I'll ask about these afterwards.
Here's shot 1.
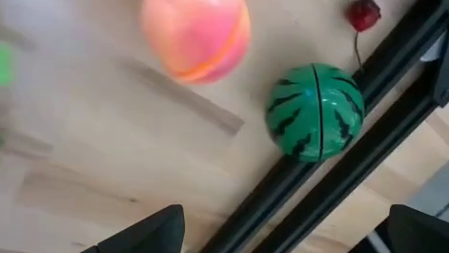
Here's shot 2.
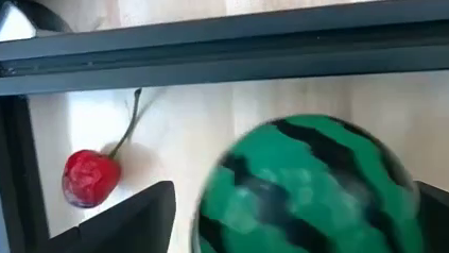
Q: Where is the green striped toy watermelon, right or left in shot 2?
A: right
